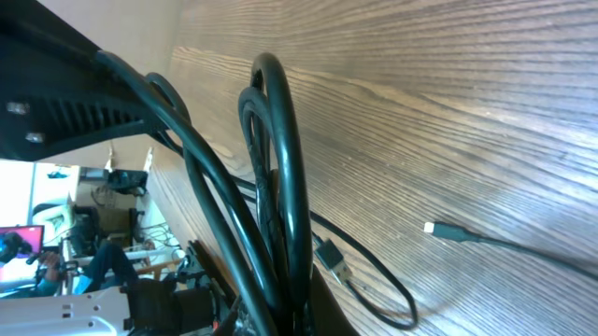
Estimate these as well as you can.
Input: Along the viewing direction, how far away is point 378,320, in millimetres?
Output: I'd say 297 millimetres.
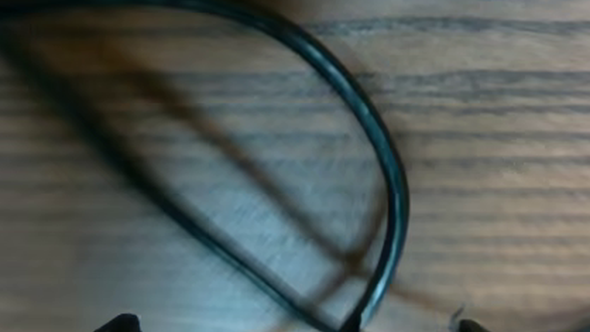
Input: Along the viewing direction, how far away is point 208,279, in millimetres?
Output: I'd say 121 millimetres.
